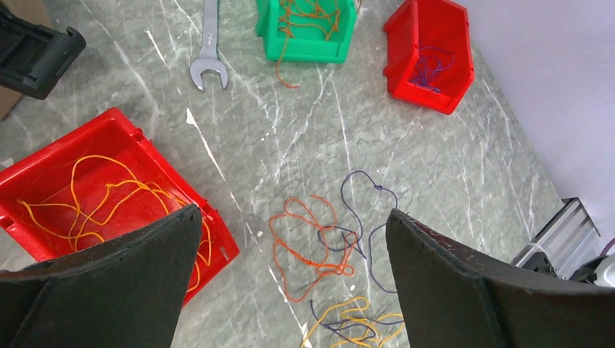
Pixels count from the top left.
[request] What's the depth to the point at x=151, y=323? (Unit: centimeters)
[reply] 10.0
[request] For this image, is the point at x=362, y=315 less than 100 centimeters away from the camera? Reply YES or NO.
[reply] YES
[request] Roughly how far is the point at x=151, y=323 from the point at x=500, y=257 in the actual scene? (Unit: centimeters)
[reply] 58.0
